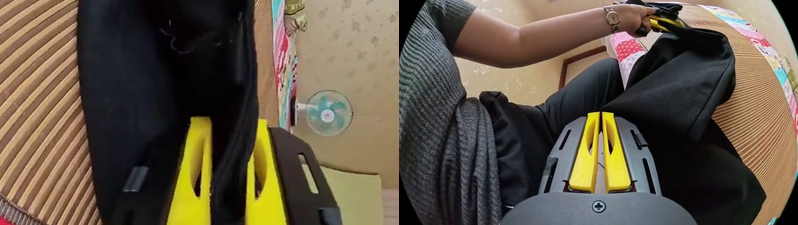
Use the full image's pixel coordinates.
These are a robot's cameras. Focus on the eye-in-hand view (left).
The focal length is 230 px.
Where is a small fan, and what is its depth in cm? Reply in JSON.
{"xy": [327, 114], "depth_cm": 188.3}
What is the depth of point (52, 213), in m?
0.15
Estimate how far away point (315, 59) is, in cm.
190.0
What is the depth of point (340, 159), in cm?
276.1
